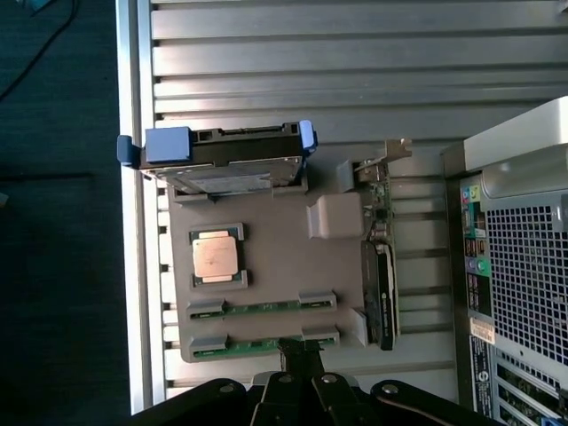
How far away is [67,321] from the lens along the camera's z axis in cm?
117.5

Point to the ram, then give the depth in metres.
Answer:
[253, 344], 0.343 metres

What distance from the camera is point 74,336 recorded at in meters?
1.17

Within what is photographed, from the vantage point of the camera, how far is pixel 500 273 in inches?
11.88

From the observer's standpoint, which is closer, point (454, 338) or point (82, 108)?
point (454, 338)

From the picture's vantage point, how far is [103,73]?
48.38 inches

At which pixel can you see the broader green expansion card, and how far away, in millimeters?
(383, 294), 288 millimeters

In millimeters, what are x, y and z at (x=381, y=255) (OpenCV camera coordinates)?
(81, 31, 288)

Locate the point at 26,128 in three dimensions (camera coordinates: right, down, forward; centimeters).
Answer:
(-90.5, -31.3, 121.6)

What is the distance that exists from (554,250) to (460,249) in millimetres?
112

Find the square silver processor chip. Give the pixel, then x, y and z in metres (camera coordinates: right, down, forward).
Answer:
(215, 257), at (-0.067, 0.040, 0.344)

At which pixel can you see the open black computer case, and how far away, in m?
[524, 267], 0.278 m

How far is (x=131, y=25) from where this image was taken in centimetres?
37.3

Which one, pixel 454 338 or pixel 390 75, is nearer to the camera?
pixel 454 338

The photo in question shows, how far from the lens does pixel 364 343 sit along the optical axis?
323 millimetres

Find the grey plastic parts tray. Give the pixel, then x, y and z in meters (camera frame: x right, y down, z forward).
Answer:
(267, 267), at (-0.016, 0.052, 0.358)

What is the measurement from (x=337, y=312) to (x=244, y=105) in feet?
0.79

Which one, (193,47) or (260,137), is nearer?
(260,137)

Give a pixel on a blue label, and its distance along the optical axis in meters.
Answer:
[232, 176], 0.251 meters

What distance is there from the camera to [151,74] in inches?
14.59

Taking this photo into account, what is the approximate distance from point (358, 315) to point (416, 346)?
0.08m

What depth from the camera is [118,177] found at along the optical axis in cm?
120.5

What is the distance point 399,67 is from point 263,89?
0.15m
